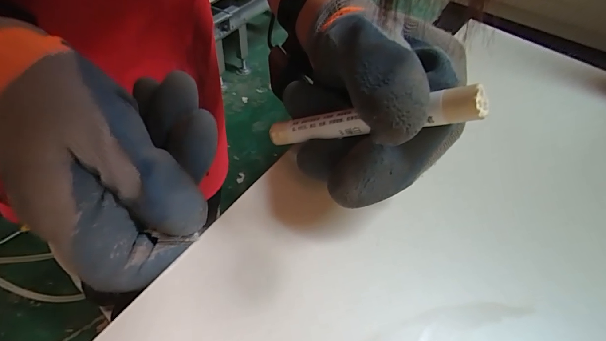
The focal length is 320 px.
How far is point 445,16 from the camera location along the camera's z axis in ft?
1.28

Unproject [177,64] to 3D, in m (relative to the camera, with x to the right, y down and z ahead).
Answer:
(-0.142, -0.120, 0.365)

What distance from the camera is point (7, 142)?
12.6cm

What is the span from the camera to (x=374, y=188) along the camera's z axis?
0.421ft

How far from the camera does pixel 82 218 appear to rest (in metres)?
0.13

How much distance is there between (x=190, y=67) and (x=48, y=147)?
0.887 ft

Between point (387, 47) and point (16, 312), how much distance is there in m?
1.12

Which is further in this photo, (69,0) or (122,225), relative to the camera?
(69,0)

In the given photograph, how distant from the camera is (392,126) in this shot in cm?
10.4

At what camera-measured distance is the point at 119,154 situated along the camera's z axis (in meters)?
0.13

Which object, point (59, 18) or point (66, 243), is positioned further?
point (59, 18)

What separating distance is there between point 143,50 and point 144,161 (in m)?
0.26

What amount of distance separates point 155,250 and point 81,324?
933 millimetres

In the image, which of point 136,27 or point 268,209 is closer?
point 268,209

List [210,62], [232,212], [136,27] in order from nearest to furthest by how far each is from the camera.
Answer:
[232,212] < [136,27] < [210,62]

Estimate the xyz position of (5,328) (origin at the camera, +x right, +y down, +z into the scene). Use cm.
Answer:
(-74.3, 39.6, 80.8)

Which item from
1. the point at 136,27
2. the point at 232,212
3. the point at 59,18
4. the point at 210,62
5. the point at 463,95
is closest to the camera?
the point at 463,95

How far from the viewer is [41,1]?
25.7 centimetres

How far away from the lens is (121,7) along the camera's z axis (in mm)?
307

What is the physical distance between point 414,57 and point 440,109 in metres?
0.02

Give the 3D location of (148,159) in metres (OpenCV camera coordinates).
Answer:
(-0.065, -0.005, 0.136)

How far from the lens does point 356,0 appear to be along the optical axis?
0.637ft

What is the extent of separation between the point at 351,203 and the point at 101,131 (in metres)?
0.10
